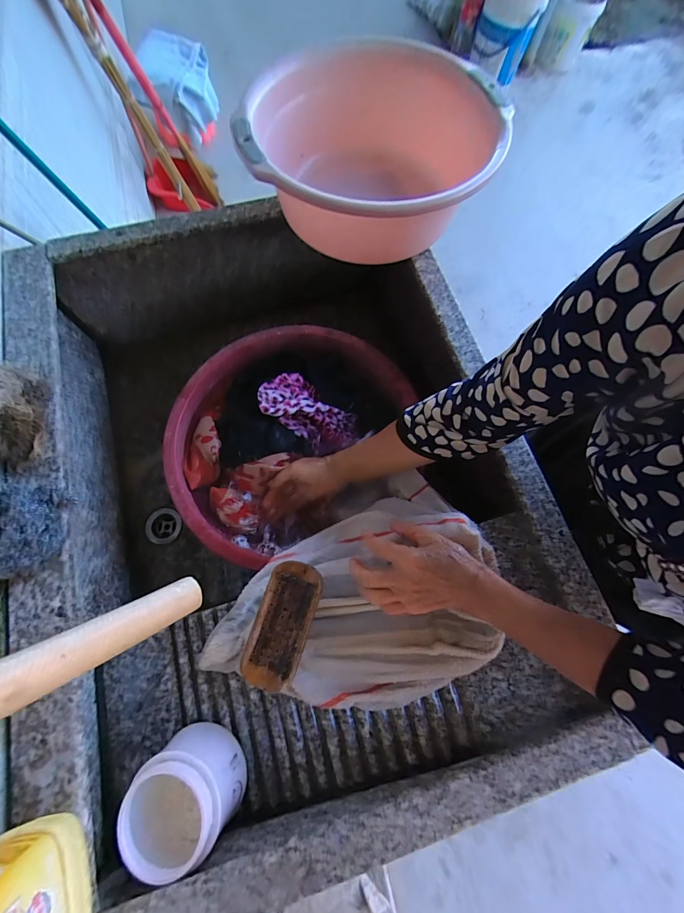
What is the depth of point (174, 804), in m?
0.32
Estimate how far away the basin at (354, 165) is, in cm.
46.8
